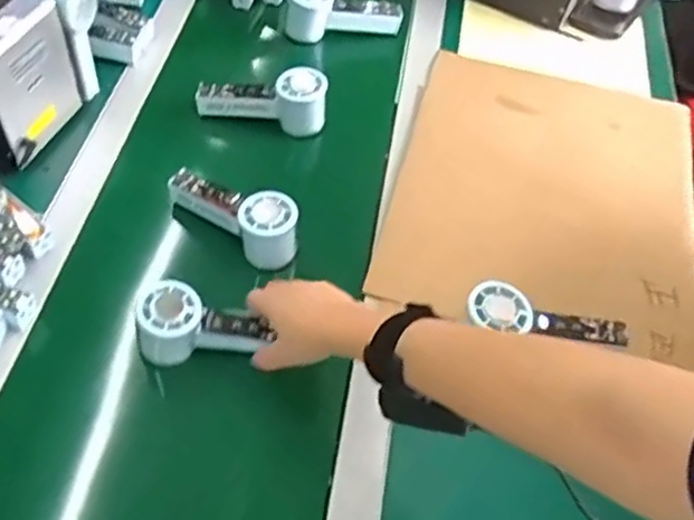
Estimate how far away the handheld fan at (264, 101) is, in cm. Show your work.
Opposite edges: (195, 101), (326, 101)
True size ≈ 15.4 cm
Size in pixels = 326 - 195 = 131 px
Focal length ≈ 700 px
Distance = focal length · true size / size in pixels = 700 · 15.4 / 131 = 82.3 cm
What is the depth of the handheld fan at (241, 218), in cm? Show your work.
Opposite edges: (167, 185), (298, 219)
True size ≈ 13.9 cm
Size in pixels = √((298 - 167)² + (219 - 185)²) = 135 px
Distance = focal length · true size / size in pixels = 700 · 13.9 / 135 = 72.1 cm
